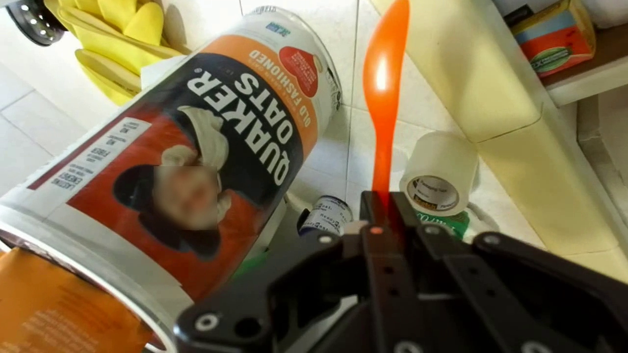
[request] Relative to the orange spoon located at <385, 78>, how far back does the point at <254, 185> sit in inches? Digits only.
[reply] 3.6
[request] Which is farther away in this picture, the point at <388, 43> or the point at <513, 226>?
[reply] point at <513, 226>
[request] Is the point at <144, 172> more than 3 inches from where the picture was taken?
[reply] Yes.
[request] what's the real distance the orange spoon located at <385, 78> to the point at <144, 172>
Measure in inches. Digits only.
[reply] 5.0
[request] Please tell me the depth of the point at <562, 194> as seen from the camera. Measure in inches. Digits only.
[reply] 11.8
[request] Calculate the distance from the point at <562, 194> to the point at <169, 97>. Measure in inches. Digits only.
[reply] 12.2
[request] Quick one: depth of the point at <596, 47> in inches? Digits only.
[reply] 13.9
[request] What's the distance from my viewpoint to the point at <169, 97> in inches? Digits only.
[reply] 8.4
